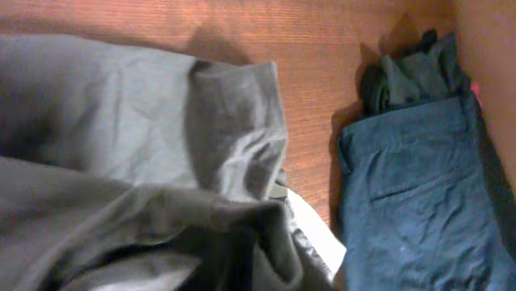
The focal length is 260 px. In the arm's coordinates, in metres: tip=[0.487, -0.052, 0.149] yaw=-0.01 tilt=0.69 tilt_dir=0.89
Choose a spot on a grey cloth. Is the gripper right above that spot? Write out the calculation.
Grey cloth: at (155, 120)
Spot straight below the gripper: (180, 199)
Error right in the image ≈ -0.022 m
Error up in the image ≈ 0.067 m
Image right, in the arm's axes = (cos(yaw), sin(yaw)) = (cos(-0.01), sin(-0.01)) = (1.000, -0.010)
Image up, in the arm's axes = (-sin(yaw), cos(yaw)) = (0.010, 1.000)
Move = error right · image right + error up · image up = -0.022 · (1.000, -0.010) + 0.067 · (0.010, 1.000) = (-0.021, 0.067) m
New position = tip + move = (0.487, -0.052) + (-0.021, 0.067) = (0.466, 0.015) m
Distance to move = √((-0.021)² + 0.067²) = 0.070 m
Lined up (within 0.02 m)? 0.070 ≥ 0.02, so no
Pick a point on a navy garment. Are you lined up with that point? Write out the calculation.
Navy garment: at (429, 242)
Spot straight below the gripper: (180, 199)
Error right in the image ≈ 0.315 m
Error up in the image ≈ -0.067 m
Image right, in the arm's axes = (cos(yaw), sin(yaw)) = (cos(-0.01), sin(-0.01)) = (1.000, -0.010)
Image up, in the arm's axes = (-sin(yaw), cos(yaw)) = (0.010, 1.000)
Move = error right · image right + error up · image up = 0.315 · (1.000, -0.010) + (-0.067) · (0.010, 1.000) = (0.314, -0.070) m
New position = tip + move = (0.487, -0.052) + (0.314, -0.070) = (0.801, -0.122) m
Distance to move = √(0.314² + (-0.070)²) = 0.322 m
Lined up (within 0.02 m)? 0.322 ≥ 0.02, so no
